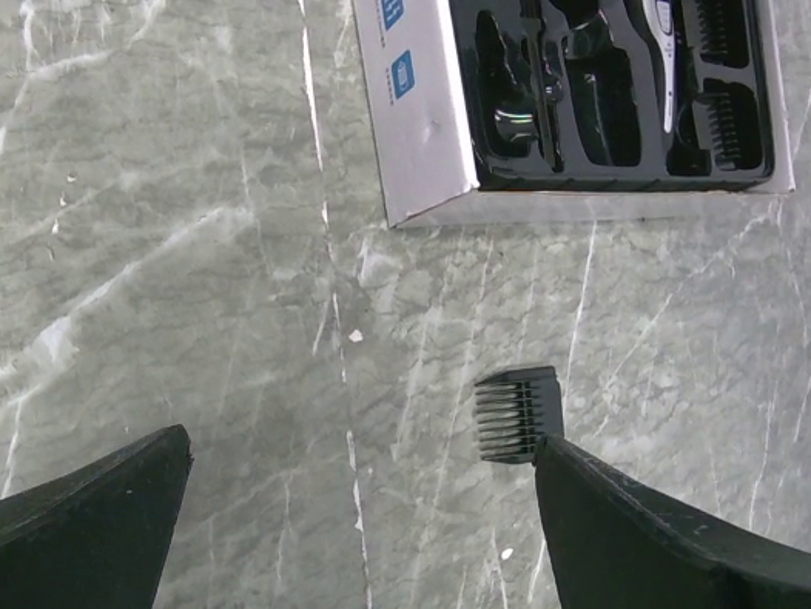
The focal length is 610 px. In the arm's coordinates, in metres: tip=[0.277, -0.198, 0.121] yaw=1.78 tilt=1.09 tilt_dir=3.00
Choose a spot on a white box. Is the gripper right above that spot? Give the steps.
White box: at (404, 34)
Spot straight below the gripper: (219, 440)
Gap right in the image: about 0.057 m
Gap up in the image: about 0.168 m
Image right, in the arm's axes = (cos(yaw), sin(yaw)) = (cos(1.78), sin(1.78)) = (-0.208, 0.978)
Image up, in the arm's axes = (-sin(yaw), cos(yaw)) = (-0.978, -0.208)
Move = gap right * image right + gap up * image up = 0.057 * (-0.208, 0.978) + 0.168 * (-0.978, -0.208) = (-0.176, 0.021) m
Target = tip + move = (0.277, -0.198) + (-0.176, 0.021) = (0.101, -0.177) m
Length of the move = sqrt((-0.176)^2 + 0.021^2) = 0.177 m
Lined up (within 0.02 m)? 0.177 >= 0.02, so no
